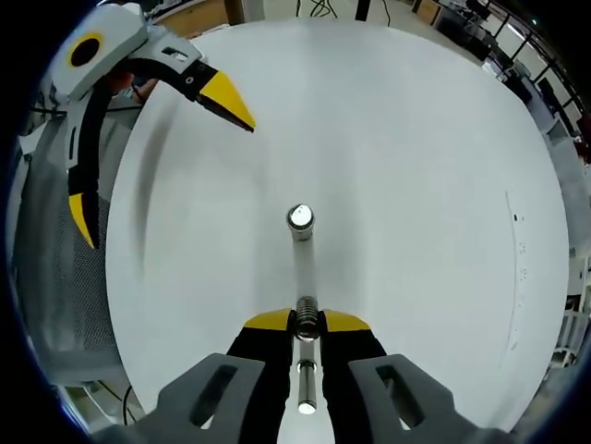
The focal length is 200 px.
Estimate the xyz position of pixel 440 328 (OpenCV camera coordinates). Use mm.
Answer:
(134, 100, 137)

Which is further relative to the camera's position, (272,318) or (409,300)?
(409,300)

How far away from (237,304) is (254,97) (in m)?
0.214

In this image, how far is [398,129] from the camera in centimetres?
17.5

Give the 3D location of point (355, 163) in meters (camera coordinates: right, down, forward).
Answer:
(0.048, -0.057, 0.167)

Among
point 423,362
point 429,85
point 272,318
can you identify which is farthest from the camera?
point 429,85

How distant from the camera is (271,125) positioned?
175 millimetres

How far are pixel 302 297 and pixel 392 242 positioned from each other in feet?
0.286

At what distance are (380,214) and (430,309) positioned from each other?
0.103 meters

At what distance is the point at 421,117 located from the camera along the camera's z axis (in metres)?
0.181

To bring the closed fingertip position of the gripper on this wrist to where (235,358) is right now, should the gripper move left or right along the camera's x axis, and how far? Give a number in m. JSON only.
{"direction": "left", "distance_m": 0.029}

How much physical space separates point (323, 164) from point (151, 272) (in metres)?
0.197

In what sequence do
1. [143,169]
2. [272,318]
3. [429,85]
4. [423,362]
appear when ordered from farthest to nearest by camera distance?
1. [429,85]
2. [143,169]
3. [423,362]
4. [272,318]

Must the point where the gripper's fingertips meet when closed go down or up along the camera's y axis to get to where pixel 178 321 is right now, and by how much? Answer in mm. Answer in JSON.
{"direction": "down", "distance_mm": 27}

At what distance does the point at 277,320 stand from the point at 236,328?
0.074 metres

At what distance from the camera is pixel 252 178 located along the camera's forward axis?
0.164 metres

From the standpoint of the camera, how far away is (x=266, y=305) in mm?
144

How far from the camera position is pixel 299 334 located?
94 mm

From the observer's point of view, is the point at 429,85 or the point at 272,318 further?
the point at 429,85

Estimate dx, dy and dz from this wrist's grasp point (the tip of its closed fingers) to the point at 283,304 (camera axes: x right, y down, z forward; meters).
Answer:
(-0.020, 0.000, 0.019)

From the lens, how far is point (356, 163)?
0.547ft

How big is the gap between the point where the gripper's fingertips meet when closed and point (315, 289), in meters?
0.025

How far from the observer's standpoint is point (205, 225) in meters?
0.157

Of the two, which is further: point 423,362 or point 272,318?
point 423,362

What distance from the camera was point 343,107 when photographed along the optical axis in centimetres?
18.0

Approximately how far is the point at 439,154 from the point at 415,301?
15.8 centimetres

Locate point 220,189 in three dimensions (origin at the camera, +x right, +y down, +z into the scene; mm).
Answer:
(-74, -33, 163)
